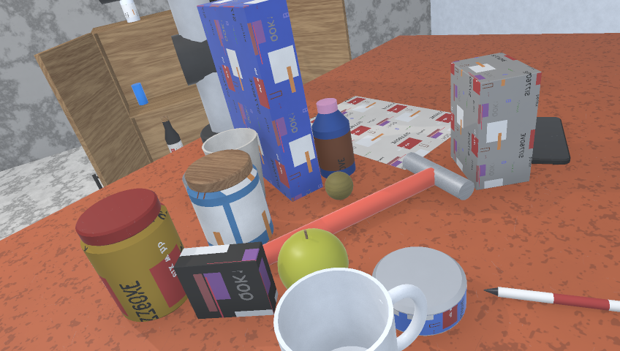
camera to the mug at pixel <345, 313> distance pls 0.324 metres.
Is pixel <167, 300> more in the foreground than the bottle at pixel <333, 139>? Yes.
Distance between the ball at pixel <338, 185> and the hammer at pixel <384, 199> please 0.065 metres.
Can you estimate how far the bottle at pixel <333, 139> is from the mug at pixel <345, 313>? 0.294 metres.
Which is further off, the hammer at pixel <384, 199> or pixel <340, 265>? The hammer at pixel <384, 199>.
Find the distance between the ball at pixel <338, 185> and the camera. 0.527 metres.
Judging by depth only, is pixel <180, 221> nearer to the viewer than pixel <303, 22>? Yes.
